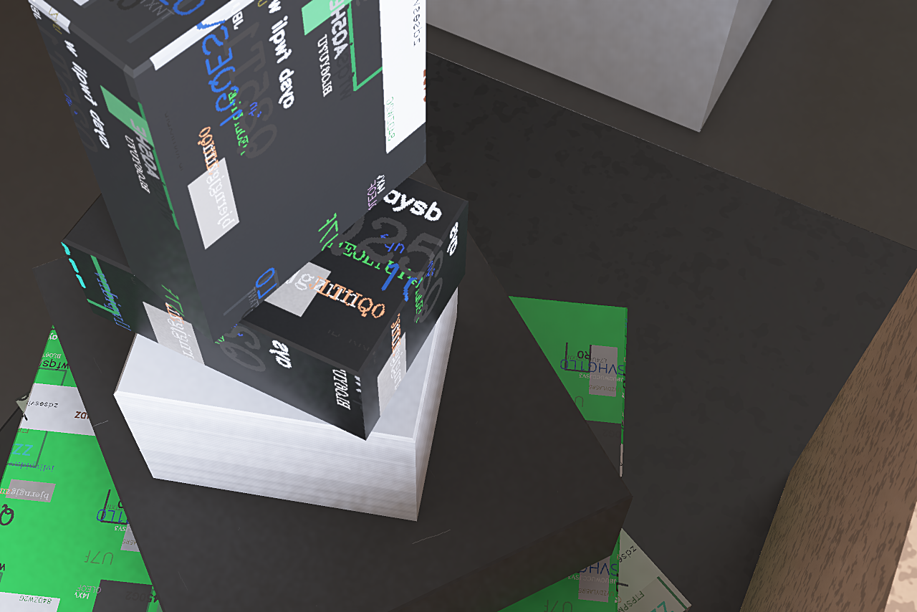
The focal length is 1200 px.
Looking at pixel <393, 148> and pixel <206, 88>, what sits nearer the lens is pixel <206, 88>.
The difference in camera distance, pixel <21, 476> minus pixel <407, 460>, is 0.093 m.
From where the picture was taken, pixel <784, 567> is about 0.348 m away.
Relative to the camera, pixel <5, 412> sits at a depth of 1.466 m.
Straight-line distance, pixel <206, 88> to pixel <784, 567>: 0.226 m.
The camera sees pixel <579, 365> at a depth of 0.425 m.
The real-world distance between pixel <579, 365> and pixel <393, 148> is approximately 0.167 m.
